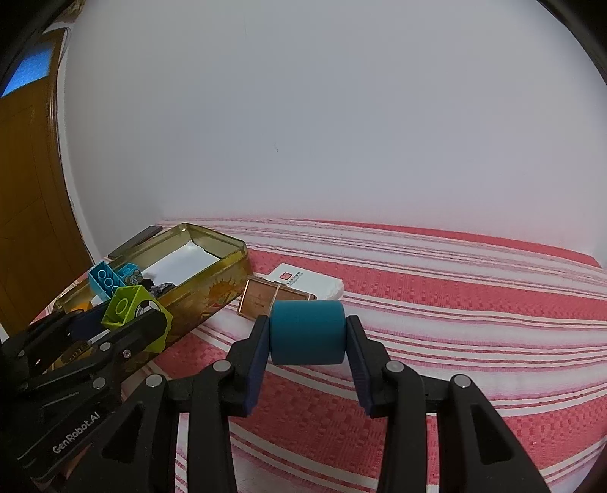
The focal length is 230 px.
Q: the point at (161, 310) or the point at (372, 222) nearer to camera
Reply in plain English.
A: Looking at the point at (161, 310) and the point at (372, 222), the camera sits closer to the point at (161, 310).
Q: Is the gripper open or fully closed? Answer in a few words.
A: Open, jaws apart
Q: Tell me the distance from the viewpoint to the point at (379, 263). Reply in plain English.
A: In this image, the depth of the point at (379, 263) is roughly 11.2 inches.
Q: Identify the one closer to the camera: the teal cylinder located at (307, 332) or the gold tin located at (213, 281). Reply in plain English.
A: When the teal cylinder located at (307, 332) and the gold tin located at (213, 281) are compared by distance to the camera, the closer is the teal cylinder.
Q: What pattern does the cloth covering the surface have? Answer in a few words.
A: Red and white stripes
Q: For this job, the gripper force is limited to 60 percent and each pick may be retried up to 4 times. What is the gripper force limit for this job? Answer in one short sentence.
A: The gripper force is limited to 60 percent.
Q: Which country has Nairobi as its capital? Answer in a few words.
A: Kenya
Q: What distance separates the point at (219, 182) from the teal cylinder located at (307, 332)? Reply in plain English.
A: The point at (219, 182) and the teal cylinder located at (307, 332) are 18.4 inches apart.
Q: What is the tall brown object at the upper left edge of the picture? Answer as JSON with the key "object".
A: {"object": "door"}
